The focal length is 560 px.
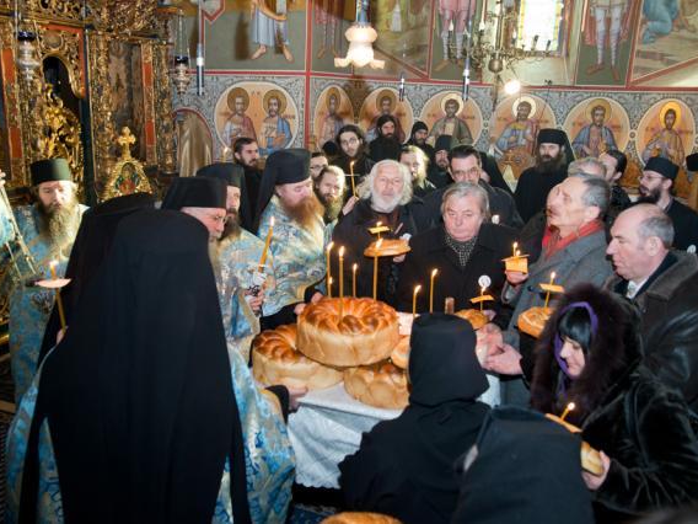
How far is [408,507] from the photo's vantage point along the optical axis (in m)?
1.91

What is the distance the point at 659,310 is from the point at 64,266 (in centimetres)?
389

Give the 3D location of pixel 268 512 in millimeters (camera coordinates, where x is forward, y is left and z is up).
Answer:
(2293, 331, -1028)

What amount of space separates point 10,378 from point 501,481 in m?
5.67

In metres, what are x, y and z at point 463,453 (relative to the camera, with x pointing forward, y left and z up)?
(1.95, -0.40, -0.66)

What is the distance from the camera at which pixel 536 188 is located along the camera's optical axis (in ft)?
24.3

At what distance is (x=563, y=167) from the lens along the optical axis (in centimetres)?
748

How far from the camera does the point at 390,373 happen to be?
9.17 feet

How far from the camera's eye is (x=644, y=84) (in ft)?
39.0

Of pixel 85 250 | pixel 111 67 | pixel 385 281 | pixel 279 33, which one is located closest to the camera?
pixel 85 250

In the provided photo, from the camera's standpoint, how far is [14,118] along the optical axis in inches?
239

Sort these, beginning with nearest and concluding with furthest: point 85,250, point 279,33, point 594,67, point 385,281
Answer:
1. point 85,250
2. point 385,281
3. point 279,33
4. point 594,67

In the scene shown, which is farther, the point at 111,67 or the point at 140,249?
the point at 111,67

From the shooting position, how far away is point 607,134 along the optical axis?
12.2 m

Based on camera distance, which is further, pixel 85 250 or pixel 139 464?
pixel 85 250

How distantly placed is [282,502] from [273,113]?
9048mm

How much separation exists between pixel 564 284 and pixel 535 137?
10.2 meters

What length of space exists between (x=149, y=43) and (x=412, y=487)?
8.02 metres

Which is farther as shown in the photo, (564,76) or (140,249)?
(564,76)

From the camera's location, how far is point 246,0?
10.0 meters

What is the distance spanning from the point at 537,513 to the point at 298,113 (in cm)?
993

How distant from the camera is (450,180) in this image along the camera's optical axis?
24.5 feet

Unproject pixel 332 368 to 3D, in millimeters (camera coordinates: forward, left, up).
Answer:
(3016, 90, -573)
